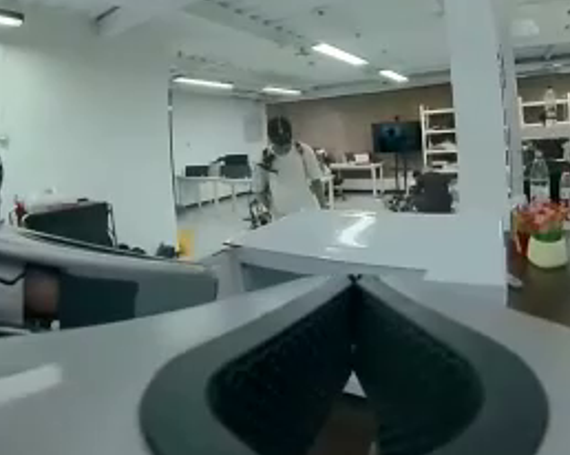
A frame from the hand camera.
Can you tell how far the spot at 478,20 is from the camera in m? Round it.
Roughly 1.0 m.
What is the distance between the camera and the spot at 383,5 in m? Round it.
Estimated at 2.8 m.
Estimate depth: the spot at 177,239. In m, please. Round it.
I'd estimate 4.5 m.
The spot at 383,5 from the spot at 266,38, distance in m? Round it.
It's about 1.4 m.
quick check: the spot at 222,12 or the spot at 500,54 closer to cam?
The spot at 500,54 is closer to the camera.
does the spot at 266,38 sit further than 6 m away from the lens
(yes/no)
no
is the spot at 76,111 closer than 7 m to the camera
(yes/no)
yes
